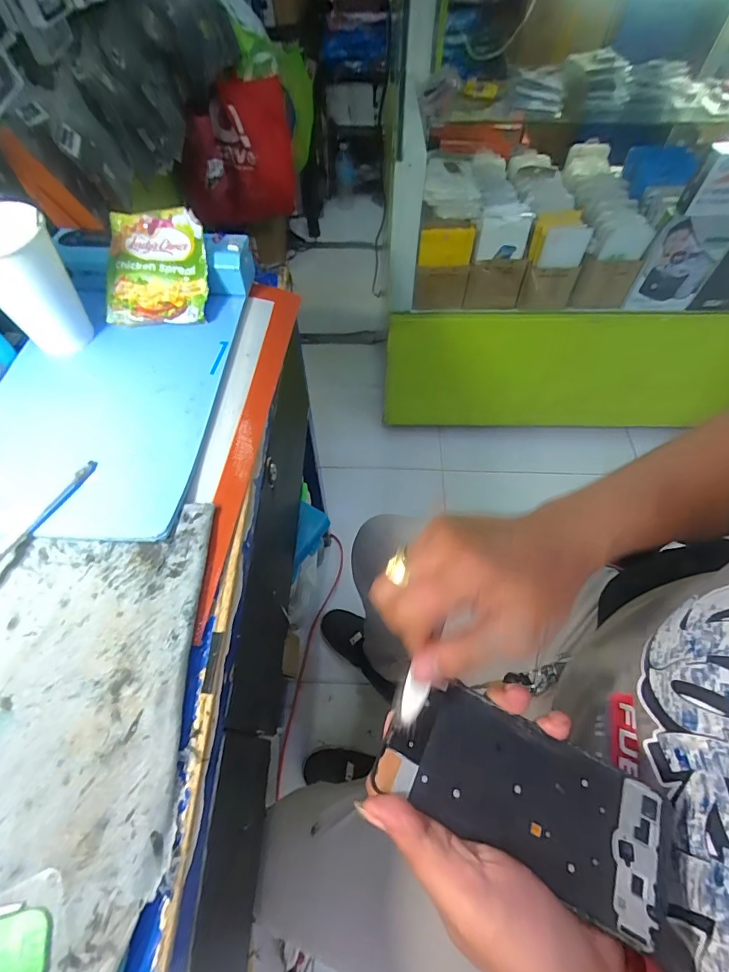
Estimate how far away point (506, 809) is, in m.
0.237
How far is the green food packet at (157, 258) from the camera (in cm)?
44.2
